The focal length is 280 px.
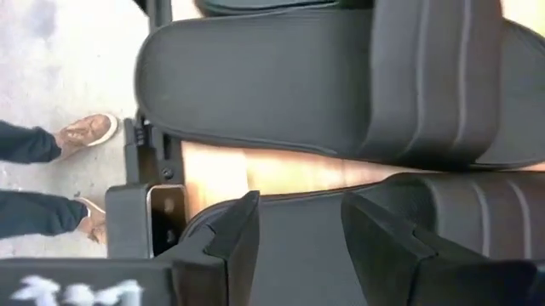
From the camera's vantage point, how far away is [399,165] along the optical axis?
6.71 inches

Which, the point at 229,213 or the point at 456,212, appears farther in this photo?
the point at 456,212

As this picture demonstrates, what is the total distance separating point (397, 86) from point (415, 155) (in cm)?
4.2

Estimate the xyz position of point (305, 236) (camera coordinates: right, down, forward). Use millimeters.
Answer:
(22, 56, 189)

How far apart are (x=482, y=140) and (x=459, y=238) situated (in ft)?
0.184

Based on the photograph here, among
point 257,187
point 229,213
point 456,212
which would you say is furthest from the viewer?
point 257,187

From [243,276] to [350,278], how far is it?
0.436ft

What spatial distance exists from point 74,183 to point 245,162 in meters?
0.873

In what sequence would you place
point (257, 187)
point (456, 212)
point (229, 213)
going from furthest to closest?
1. point (257, 187)
2. point (456, 212)
3. point (229, 213)

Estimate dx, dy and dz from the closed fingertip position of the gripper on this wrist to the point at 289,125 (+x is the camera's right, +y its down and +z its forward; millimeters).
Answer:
(-1, -36, 59)

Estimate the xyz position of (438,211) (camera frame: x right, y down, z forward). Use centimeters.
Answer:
(8.3, 2.9, 13.9)

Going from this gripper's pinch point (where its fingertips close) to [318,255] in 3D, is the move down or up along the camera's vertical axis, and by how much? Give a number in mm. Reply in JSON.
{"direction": "down", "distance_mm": 50}

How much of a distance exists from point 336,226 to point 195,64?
0.142 m

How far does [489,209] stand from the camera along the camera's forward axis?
5.51 inches

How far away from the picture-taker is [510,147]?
172 millimetres

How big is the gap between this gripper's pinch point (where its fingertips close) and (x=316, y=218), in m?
0.086

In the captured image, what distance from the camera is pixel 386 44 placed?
0.471 ft

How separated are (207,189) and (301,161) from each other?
0.229 feet

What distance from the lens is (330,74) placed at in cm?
17.0

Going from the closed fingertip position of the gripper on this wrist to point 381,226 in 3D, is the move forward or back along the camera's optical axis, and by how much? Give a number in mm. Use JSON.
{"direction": "back", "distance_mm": 35}

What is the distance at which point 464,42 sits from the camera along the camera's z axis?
147mm

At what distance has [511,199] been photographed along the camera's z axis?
0.470 ft

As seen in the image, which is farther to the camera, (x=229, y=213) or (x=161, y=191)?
(x=161, y=191)

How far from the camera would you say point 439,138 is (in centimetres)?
14.8

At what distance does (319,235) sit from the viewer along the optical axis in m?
0.188

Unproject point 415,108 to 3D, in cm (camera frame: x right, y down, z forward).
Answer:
(7.4, -2.4, 14.3)

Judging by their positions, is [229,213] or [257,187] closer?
[229,213]
